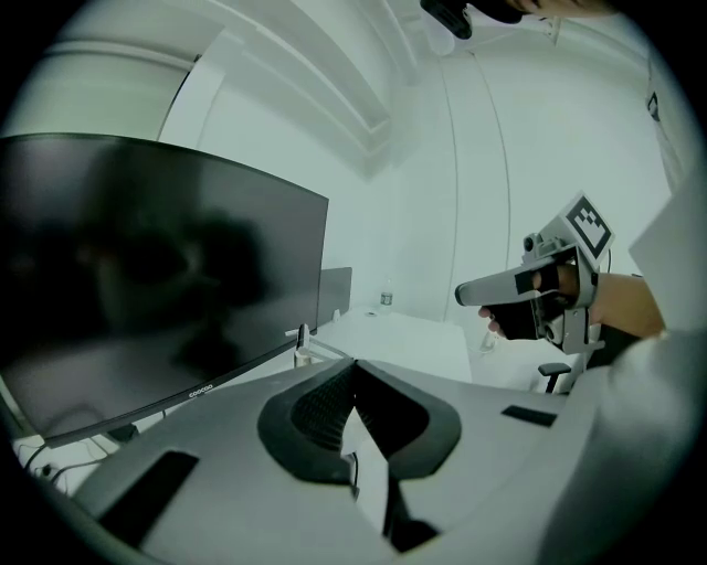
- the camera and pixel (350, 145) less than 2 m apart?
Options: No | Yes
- Yes
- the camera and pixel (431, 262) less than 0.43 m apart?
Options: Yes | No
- No
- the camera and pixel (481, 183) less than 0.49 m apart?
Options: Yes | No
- No
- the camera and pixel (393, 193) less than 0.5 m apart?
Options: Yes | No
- No
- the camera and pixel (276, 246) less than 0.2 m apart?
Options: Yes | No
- No
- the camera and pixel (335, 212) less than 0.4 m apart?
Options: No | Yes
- No
